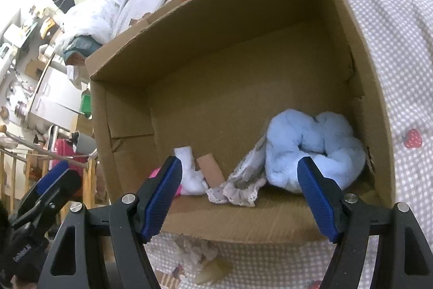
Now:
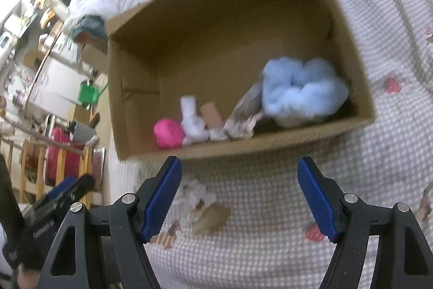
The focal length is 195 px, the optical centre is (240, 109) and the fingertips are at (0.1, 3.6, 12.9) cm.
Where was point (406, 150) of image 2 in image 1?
[419, 219]
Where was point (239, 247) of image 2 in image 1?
out of view
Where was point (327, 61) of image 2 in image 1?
[343, 118]
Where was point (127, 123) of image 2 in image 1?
[119, 176]
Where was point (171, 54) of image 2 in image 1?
[163, 92]
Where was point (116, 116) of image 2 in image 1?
[106, 171]
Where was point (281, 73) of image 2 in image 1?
[288, 136]
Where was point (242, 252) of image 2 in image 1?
out of view
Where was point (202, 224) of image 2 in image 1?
[204, 276]
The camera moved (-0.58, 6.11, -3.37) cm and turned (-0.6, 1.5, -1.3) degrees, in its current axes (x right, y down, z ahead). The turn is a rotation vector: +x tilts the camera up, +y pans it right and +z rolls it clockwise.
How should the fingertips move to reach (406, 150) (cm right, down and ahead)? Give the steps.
Same point in image 1: (419, 219)
Lens distortion: too large to triangulate
Estimated depth ≈ 13.4 cm
Right of the camera ≈ 16.0 cm
Down from the camera ≈ 3.9 cm
From the fingertips = (right, down, depth) − fingertips = (16.0, 3.9, 13.4) − (0.1, 3.6, 12.9) = (15.9, 0.3, 0.5) cm
Between the fingers? no
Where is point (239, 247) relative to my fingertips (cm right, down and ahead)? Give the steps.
Same point in image 1: out of view, so can't triangulate
Estimated depth ≈ 18.7 cm
Right of the camera ≈ -0.2 cm
Down from the camera ≈ 16.1 cm
From the fingertips = (right, down, depth) − fingertips = (-0.2, 16.1, 18.7) − (0.1, 3.6, 12.9) = (-0.3, 12.5, 5.8) cm
Between the fingers? no
